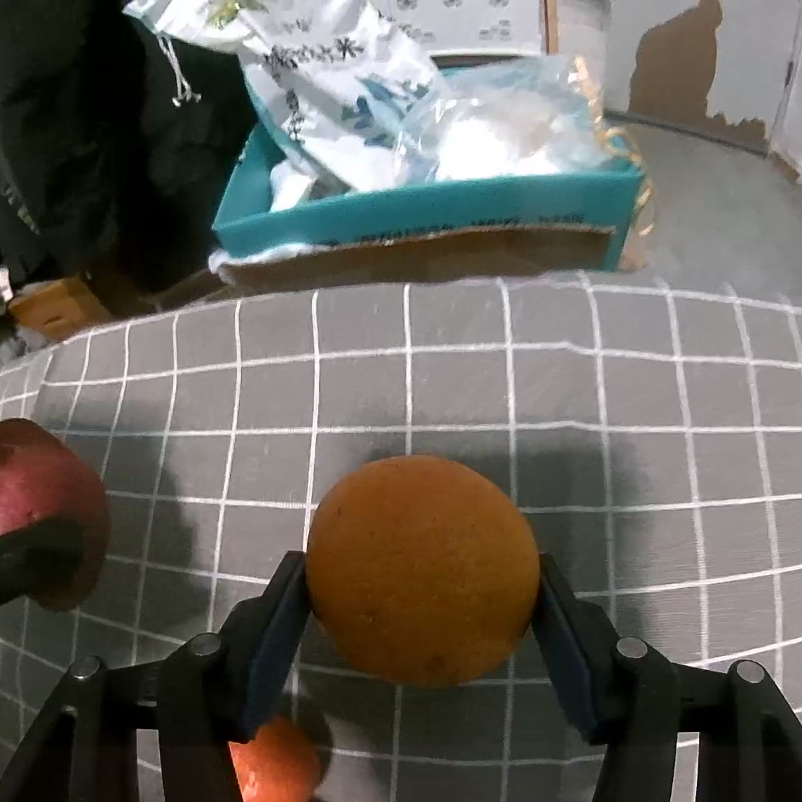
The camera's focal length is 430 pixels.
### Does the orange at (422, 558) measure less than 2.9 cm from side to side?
Nope.

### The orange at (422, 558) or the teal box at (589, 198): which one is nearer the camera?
Looks like the orange.

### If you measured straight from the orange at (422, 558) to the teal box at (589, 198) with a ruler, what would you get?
Straight line: 12.4 in.

